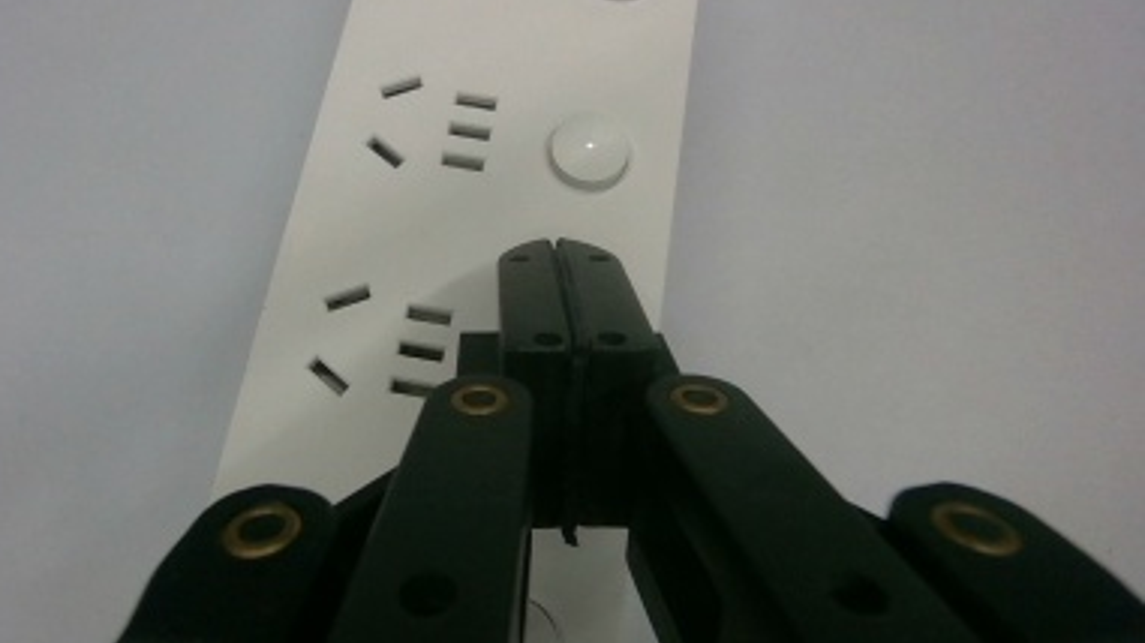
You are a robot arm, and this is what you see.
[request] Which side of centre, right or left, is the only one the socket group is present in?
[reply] Left.
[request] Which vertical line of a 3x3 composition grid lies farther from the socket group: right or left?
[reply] Right.
